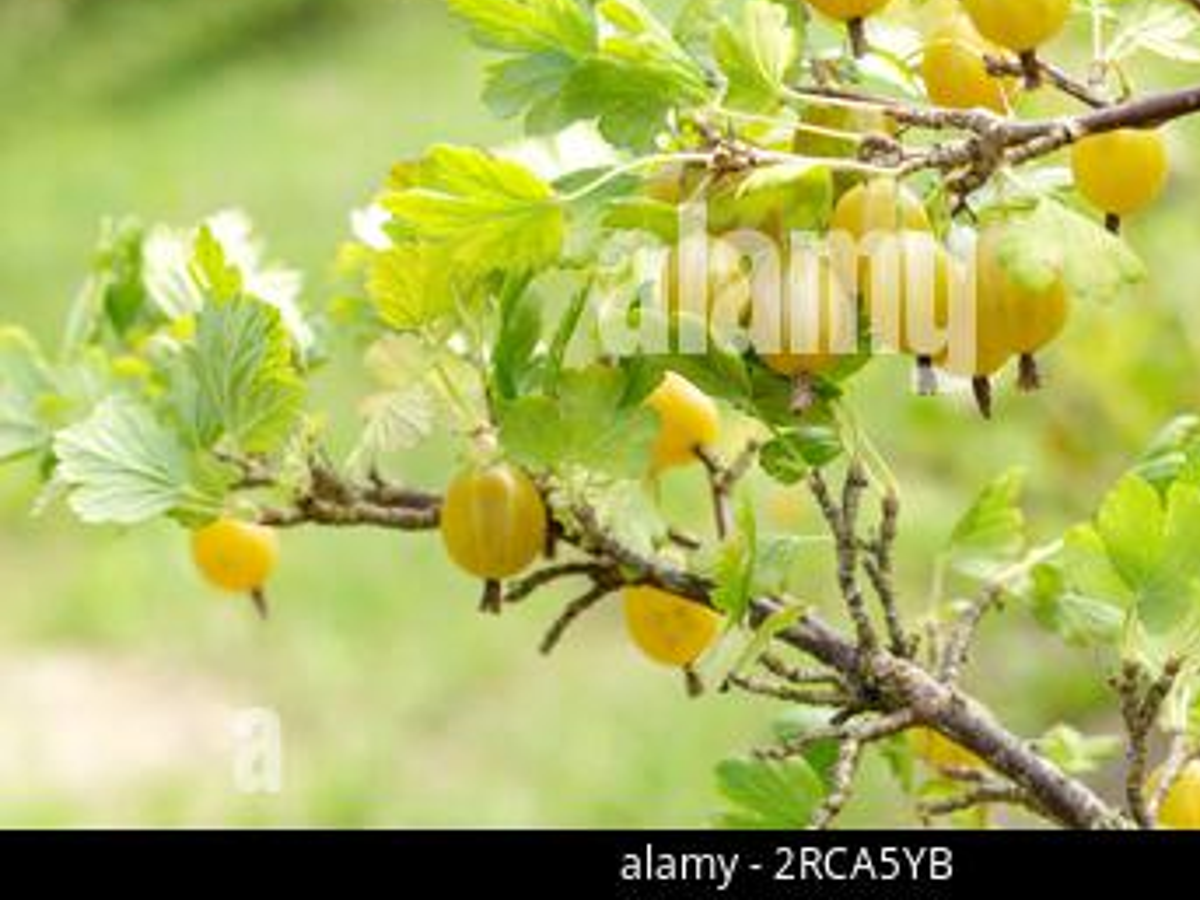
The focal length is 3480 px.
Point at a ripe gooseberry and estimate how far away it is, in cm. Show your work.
Location: (1002, 320)
Endpoints: (988, 414), (1005, 225)
Span in pixels = √((1005 − 988)² + (414 − 225)²) = 190 px
True span ≈ 2.6 cm
Depth = focal length × true span / span in pixels = 3480 × 2.6 / 190 = 47.6 cm
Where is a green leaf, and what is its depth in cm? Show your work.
Location: (236, 369)
Endpoints: (208, 232), (246, 450)
Span in pixels = √((246 − 208)² + (450 − 232)²) = 221 px
True span ≈ 3.4 cm
Depth = focal length × true span / span in pixels = 3480 × 3.4 / 221 = 53.5 cm
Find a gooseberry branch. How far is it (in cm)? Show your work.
Location: (841, 660)
Endpoints: (316, 471), (1121, 814)
Span in pixels = √((1121 − 316)² + (814 − 471)²) = 875 px
True span ≈ 13.6 cm
Depth = focal length × true span / span in pixels = 3480 × 13.6 / 875 = 54.1 cm
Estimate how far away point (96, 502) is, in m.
0.527
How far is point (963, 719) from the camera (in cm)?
53.8
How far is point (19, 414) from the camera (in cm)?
59.2
